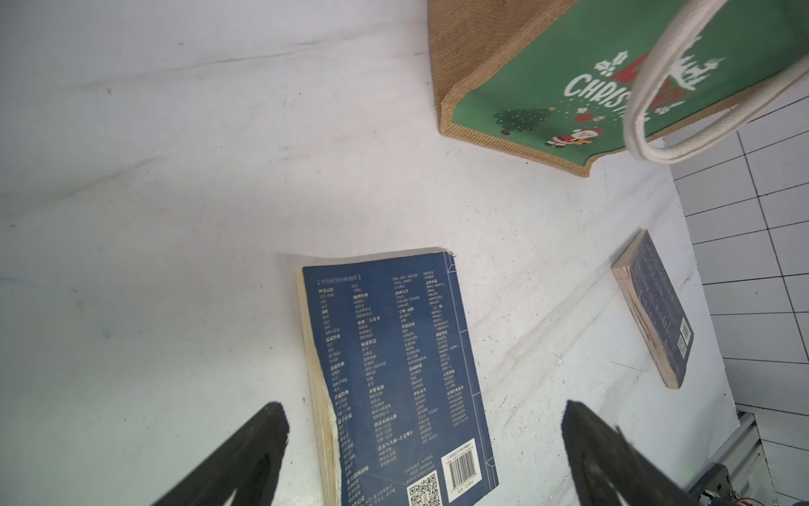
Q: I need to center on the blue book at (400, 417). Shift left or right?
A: left
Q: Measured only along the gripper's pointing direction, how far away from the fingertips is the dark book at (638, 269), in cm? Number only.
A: 28.2
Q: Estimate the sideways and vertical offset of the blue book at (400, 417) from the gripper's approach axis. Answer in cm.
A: 1.3 to the left, 9.5 down
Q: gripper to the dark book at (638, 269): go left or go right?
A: right
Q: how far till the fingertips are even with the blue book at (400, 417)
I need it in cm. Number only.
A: 6.6
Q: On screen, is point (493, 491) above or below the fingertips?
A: Below.
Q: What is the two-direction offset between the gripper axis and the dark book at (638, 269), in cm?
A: 30.6 to the right, 10.9 down
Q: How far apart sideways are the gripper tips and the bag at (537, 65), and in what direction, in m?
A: 0.089 to the right
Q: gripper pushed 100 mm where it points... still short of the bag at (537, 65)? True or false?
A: True.
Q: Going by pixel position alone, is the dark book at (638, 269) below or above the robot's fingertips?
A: Above.
